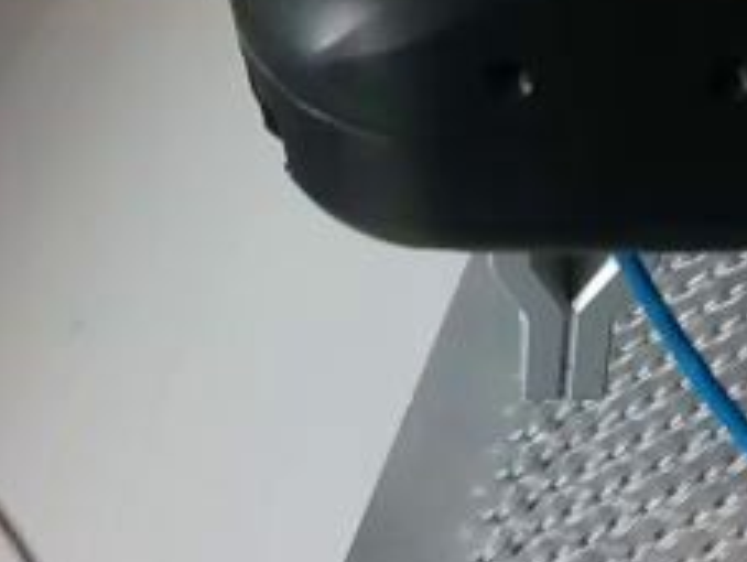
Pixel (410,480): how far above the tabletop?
About 0.0 centimeters.

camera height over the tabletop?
About 40.1 centimeters.

